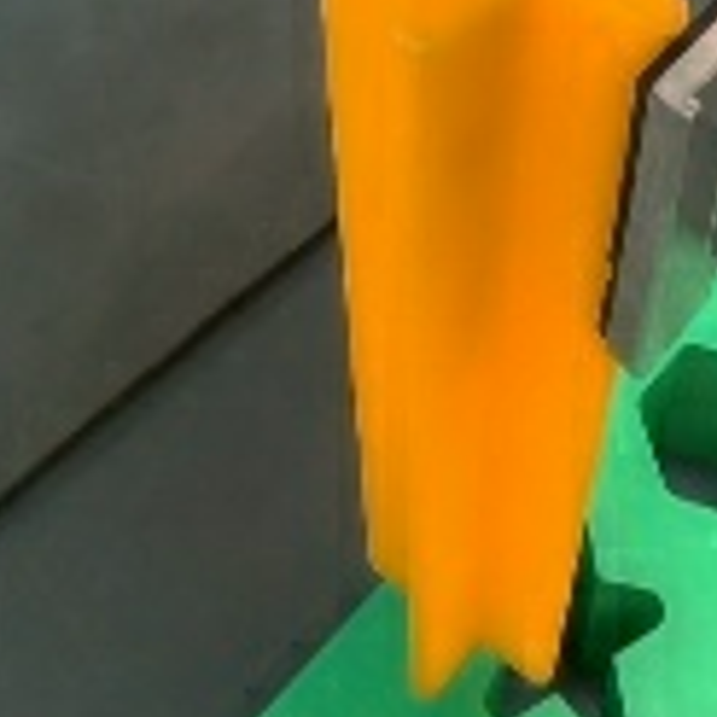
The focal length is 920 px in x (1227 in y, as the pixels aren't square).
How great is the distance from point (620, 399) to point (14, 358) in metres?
0.219

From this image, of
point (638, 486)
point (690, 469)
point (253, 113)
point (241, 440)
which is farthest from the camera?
point (253, 113)

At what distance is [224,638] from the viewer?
320 mm

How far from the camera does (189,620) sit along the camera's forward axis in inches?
12.77

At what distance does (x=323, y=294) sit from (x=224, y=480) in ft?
0.252

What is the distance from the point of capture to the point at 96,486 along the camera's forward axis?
0.354m

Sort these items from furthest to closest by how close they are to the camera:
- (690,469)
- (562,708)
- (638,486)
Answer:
1. (690,469)
2. (638,486)
3. (562,708)

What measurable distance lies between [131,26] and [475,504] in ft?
0.803

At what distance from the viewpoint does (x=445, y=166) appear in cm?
12.2

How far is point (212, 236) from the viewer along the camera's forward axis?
0.380 metres

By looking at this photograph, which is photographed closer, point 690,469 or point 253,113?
point 690,469

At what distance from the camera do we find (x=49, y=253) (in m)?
0.353

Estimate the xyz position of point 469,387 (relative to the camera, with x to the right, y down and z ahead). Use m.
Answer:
(0.019, 0.004, 0.155)

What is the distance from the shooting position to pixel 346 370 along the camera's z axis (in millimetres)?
371

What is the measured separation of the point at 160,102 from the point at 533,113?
0.887 ft

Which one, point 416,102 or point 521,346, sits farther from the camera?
point 521,346

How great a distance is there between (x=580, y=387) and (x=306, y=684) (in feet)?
0.446

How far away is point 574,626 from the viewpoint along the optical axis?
29.3 centimetres

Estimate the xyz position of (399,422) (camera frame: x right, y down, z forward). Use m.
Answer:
(0.008, 0.009, 0.174)

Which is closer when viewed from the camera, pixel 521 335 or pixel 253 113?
pixel 521 335

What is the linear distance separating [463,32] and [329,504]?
24.2 centimetres

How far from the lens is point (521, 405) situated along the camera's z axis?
0.158 metres

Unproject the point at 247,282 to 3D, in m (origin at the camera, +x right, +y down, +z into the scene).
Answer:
(-0.045, -0.024, 0.387)
